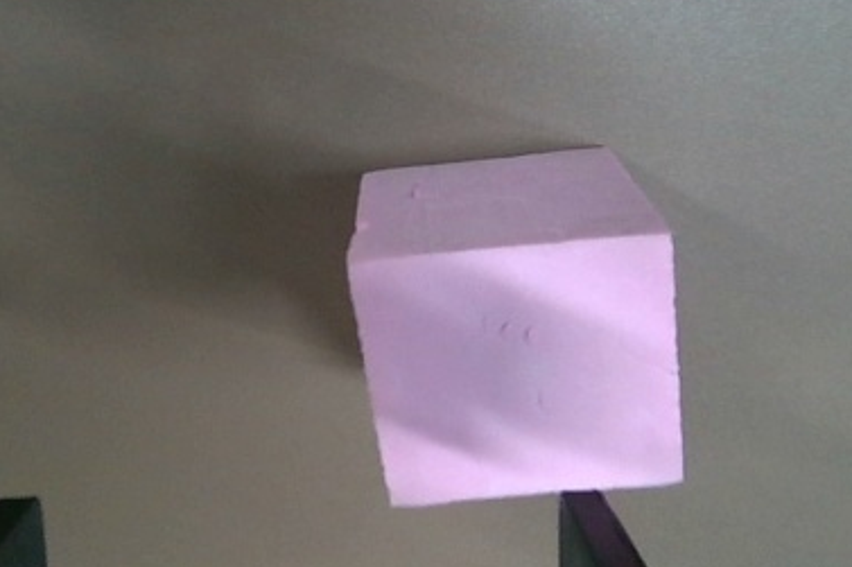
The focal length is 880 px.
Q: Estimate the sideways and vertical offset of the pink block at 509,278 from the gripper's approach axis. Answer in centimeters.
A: right 4.0 centimeters; up 4.1 centimeters
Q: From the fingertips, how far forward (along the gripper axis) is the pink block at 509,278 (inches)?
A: 0.4 inches
